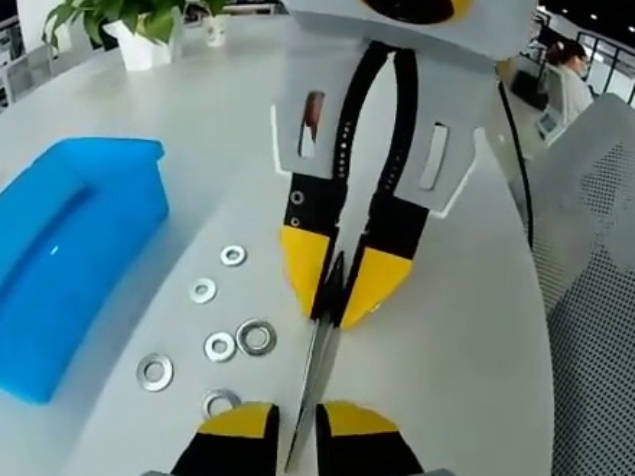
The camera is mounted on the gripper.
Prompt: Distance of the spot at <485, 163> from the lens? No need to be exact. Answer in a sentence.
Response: Along the camera's viewing axis, the spot at <485, 163> is 28 cm out.

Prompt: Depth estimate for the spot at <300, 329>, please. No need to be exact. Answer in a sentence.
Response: In camera coordinates, the spot at <300, 329> has a depth of 14 cm.

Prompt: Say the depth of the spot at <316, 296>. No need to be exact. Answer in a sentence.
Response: The spot at <316, 296> is at a depth of 13 cm.

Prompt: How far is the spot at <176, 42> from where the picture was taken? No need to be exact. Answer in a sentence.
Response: The range from the camera to the spot at <176, 42> is 48 cm.

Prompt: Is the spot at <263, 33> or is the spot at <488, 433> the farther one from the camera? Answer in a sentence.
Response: When the spot at <263, 33> and the spot at <488, 433> are compared by camera distance, the farther is the spot at <263, 33>.

